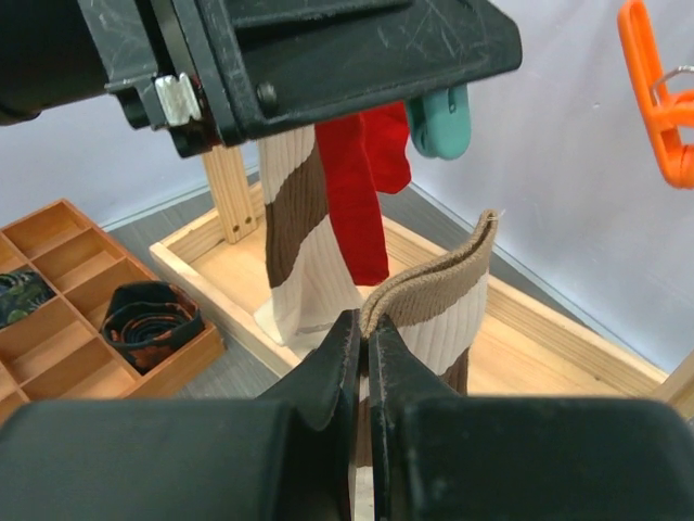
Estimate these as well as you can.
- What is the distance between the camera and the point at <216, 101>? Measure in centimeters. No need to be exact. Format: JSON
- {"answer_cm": 10}
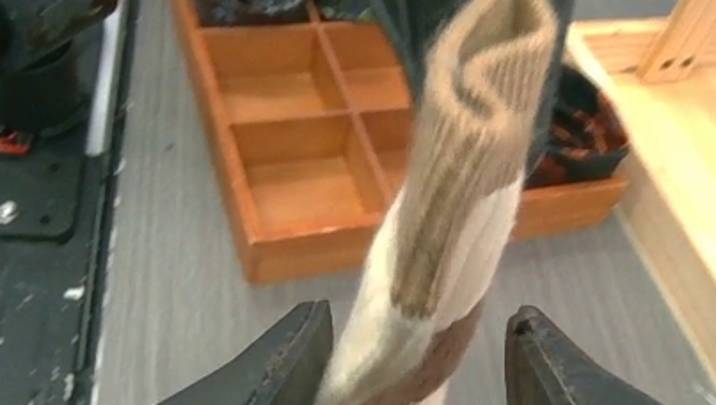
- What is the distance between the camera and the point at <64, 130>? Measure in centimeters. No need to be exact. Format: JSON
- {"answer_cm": 51}
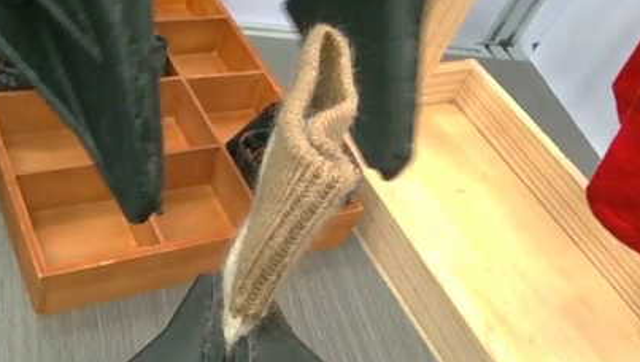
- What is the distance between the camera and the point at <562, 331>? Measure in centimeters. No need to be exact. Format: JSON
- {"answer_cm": 60}
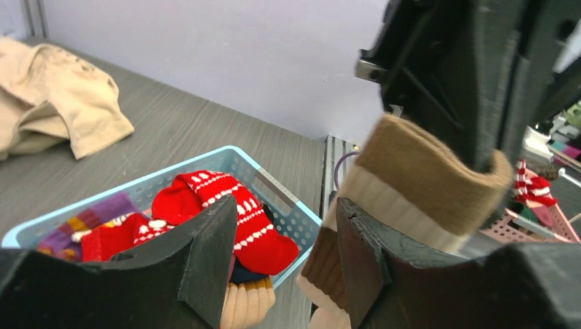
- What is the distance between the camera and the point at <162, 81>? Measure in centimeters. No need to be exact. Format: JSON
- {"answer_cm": 71}
